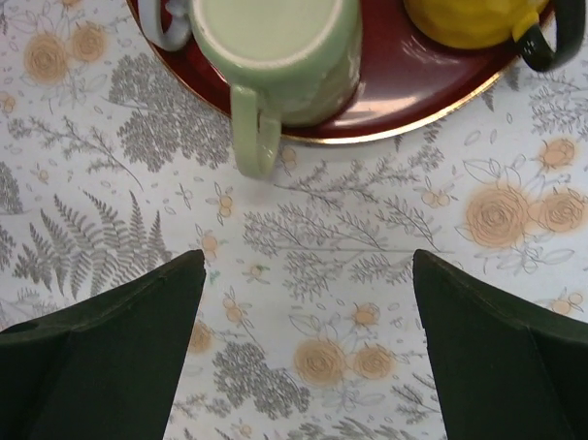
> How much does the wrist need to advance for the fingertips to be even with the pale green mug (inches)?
approx. 3.5 in
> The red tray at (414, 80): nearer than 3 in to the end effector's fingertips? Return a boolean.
false
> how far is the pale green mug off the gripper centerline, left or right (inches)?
left by 0.5 in
